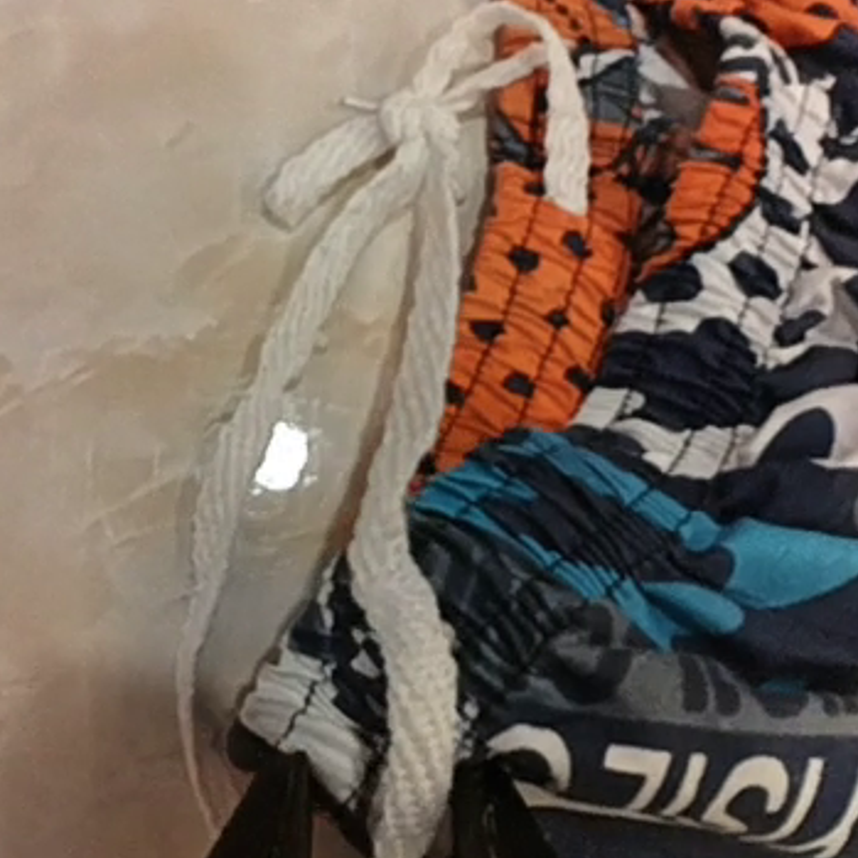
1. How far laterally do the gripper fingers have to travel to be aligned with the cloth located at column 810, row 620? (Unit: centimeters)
right 5.6 cm
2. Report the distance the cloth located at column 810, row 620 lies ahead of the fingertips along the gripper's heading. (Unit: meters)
0.012 m
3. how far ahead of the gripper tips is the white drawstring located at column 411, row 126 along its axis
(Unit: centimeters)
8.7 cm
